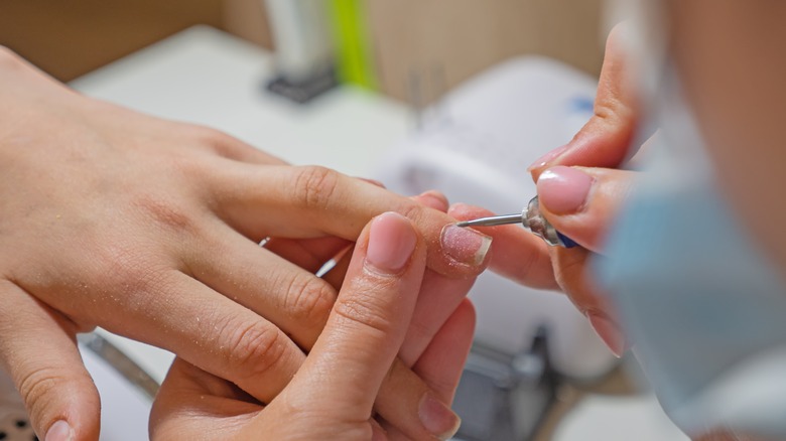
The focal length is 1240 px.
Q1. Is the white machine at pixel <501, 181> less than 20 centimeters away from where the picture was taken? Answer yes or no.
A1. No.

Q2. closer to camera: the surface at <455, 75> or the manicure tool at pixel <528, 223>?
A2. The closer one is the manicure tool at pixel <528, 223>.

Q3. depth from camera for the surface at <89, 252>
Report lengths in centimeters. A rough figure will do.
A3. The surface at <89, 252> sits about 38 centimeters away.

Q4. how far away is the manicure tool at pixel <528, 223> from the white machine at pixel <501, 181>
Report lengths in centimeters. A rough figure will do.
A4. Estimated: 14 centimeters.

